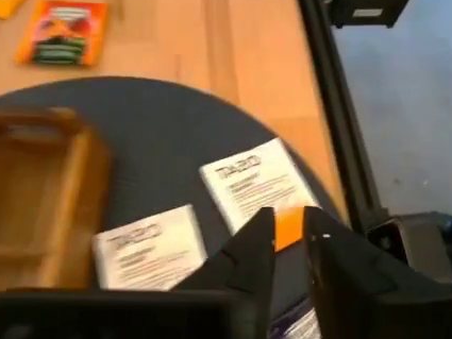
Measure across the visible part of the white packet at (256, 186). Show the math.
Physical span ≈ 7.1 cm
Endpoints: (215, 202), (299, 170)
Apparent span = √((299 − 215)² + (202 − 170)²) = 90 px
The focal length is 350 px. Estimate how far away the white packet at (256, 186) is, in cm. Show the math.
Distance from the camera = focal length × physical span / apparent span = 350 × 7.1 / 90 = 27.6 cm
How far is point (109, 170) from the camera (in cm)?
25.7
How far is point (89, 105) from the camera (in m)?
0.28
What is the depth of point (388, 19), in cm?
58.5
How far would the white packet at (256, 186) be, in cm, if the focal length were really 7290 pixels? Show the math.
Distance from the camera = focal length × physical span / apparent span = 7290 × 7.1 / 90 = 575.1 cm
